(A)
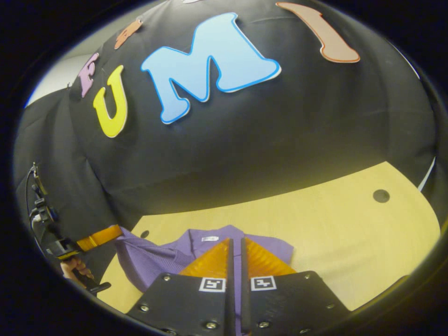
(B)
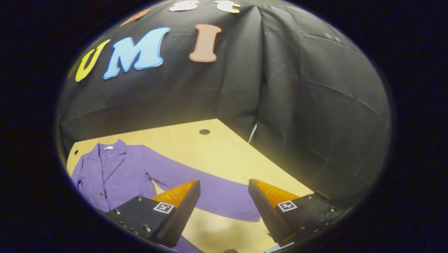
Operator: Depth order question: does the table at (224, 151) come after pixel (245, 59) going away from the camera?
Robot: no
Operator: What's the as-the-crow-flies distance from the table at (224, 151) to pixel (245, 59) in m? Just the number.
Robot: 0.591
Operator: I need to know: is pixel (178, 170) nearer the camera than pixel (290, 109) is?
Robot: yes
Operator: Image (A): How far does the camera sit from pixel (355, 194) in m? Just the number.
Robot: 0.270
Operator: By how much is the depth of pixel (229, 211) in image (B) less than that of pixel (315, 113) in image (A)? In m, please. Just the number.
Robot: 0.085
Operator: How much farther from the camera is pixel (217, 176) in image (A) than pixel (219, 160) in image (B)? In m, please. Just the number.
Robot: 0.077
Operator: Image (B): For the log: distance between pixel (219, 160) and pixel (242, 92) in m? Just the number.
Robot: 0.476
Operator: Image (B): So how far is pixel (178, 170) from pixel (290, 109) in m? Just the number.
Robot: 0.570
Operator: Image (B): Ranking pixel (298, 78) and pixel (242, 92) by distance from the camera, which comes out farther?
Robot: pixel (242, 92)
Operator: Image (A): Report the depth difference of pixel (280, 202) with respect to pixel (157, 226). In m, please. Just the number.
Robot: -0.140
